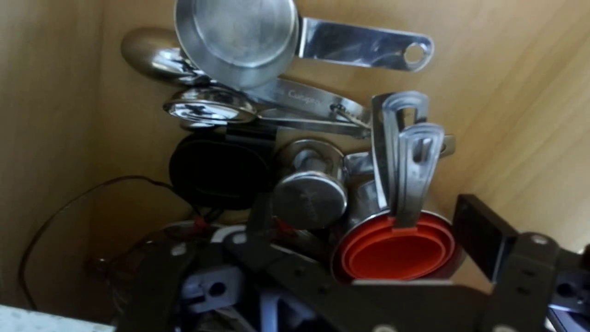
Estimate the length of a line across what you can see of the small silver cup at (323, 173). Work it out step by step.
Real size ≈ 5.5 cm
Edges: (320, 228), (326, 141)
Apparent size = sqrt((326 - 320)^2 + (228 - 141)^2) = 87 px
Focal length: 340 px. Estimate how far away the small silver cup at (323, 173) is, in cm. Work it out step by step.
Distance from the camera = focal length * real size / apparent size = 340 * 5.5 / 87 = 21.5 cm
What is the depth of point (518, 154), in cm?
20.9
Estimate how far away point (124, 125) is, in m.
0.211
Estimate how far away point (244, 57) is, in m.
0.180
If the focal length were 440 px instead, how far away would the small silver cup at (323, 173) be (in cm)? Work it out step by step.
Distance from the camera = focal length * real size / apparent size = 440 * 5.5 / 87 = 27.8 cm
